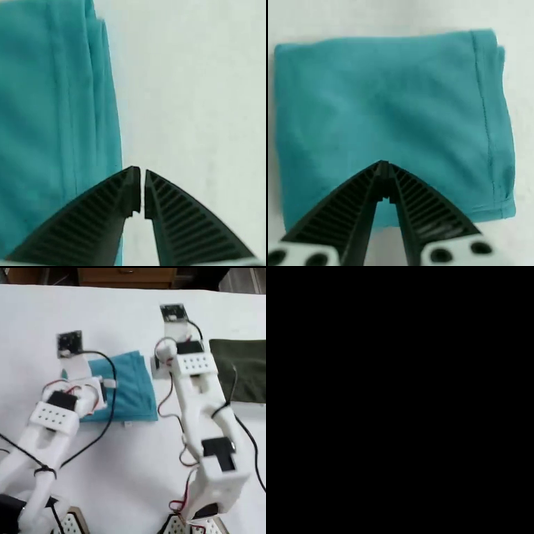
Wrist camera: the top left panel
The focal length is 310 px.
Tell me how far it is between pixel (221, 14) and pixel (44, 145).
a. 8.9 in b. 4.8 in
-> b
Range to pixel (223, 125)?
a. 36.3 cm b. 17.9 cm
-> b
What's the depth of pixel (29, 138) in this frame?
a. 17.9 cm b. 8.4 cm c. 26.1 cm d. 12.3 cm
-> a
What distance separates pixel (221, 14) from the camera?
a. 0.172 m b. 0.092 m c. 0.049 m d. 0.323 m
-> a
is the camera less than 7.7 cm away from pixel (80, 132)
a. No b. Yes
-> a
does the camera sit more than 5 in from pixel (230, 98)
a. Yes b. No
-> a
